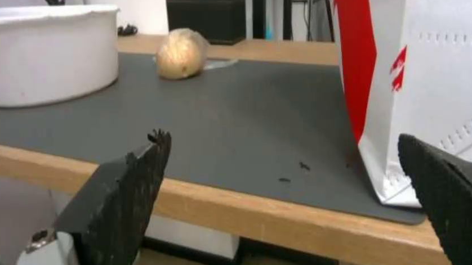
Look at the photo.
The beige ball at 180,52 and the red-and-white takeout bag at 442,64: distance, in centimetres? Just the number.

41

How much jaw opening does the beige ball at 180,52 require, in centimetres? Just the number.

9

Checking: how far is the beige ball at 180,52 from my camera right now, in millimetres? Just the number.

483

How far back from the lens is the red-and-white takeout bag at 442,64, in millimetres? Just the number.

192

